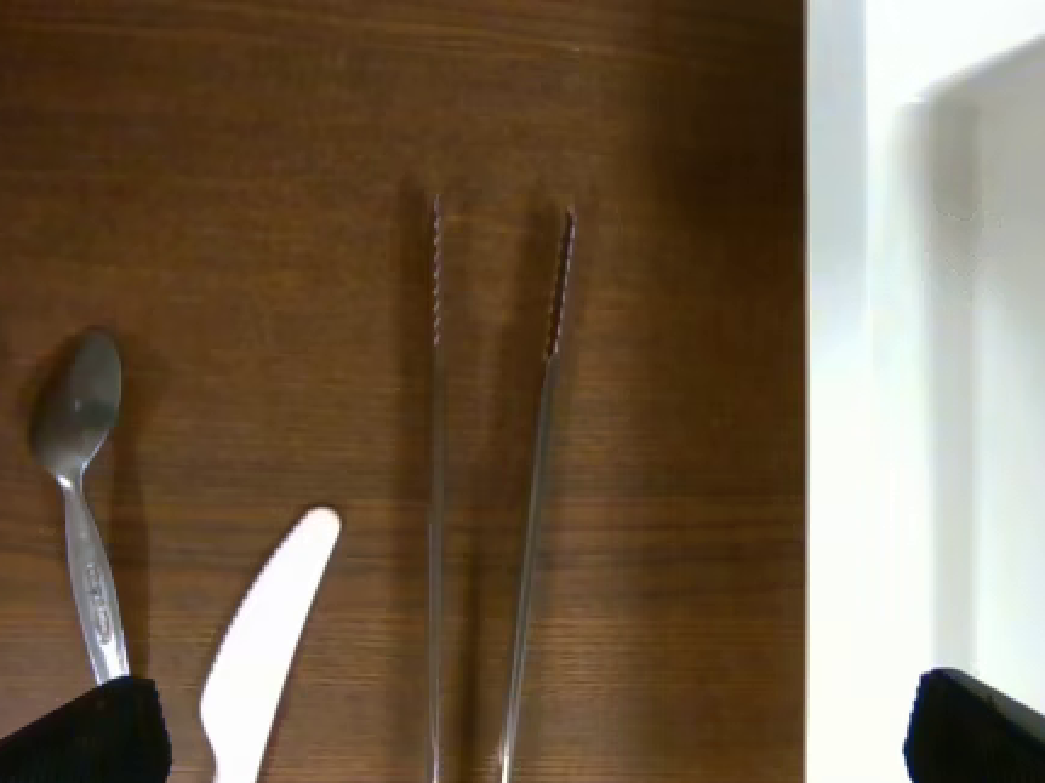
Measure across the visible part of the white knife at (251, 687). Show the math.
Physical span: about 2.2 cm
Endpoints: (208, 674), (280, 697)
Span in the image = sqrt((280 - 208)^2 + (697 - 674)^2) = 76 px
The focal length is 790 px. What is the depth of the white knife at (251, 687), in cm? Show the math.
Depth = focal length * physical span / span in the image = 790 * 2.2 / 76 = 22.9 cm
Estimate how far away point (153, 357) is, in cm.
23.7
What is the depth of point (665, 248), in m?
0.251
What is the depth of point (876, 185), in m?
0.257
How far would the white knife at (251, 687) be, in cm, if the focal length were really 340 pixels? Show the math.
Depth = focal length * physical span / span in the image = 340 * 2.2 / 76 = 9.8 cm
